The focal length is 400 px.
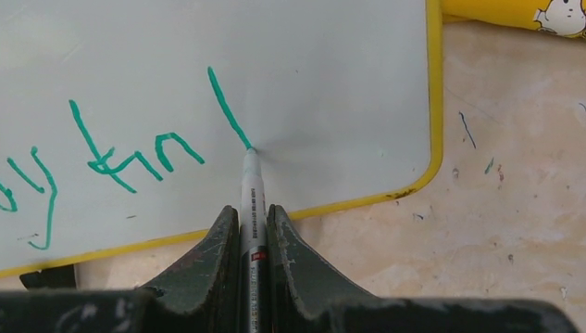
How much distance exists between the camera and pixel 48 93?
17.3cm

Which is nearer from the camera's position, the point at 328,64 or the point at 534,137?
the point at 328,64

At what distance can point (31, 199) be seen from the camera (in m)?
0.214

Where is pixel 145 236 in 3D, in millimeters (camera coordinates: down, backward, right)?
(42, -237, -89)

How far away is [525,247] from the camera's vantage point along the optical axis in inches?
9.28

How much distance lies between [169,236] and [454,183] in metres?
0.175

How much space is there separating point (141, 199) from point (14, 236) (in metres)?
0.090

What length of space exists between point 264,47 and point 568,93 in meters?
0.197

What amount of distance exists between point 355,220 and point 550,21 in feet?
0.525

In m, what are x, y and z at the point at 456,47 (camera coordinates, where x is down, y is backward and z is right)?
(-0.078, -0.267, 0.107)

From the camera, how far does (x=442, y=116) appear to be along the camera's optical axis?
19.0 centimetres

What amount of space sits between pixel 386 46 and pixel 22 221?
22.0cm

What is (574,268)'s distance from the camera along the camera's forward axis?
0.754ft

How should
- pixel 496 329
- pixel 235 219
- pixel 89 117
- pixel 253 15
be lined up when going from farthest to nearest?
pixel 89 117, pixel 253 15, pixel 235 219, pixel 496 329

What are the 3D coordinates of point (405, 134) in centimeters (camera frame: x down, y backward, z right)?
(-1.6, -19.5, 5.4)

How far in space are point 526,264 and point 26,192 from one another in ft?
0.925

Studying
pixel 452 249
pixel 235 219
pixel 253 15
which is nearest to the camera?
pixel 235 219

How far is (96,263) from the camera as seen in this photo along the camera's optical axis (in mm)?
276

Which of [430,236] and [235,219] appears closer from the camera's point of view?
[235,219]

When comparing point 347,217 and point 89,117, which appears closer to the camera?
point 89,117

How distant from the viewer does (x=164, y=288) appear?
0.074 metres

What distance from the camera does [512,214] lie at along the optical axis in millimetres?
240

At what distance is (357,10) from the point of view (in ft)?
0.512
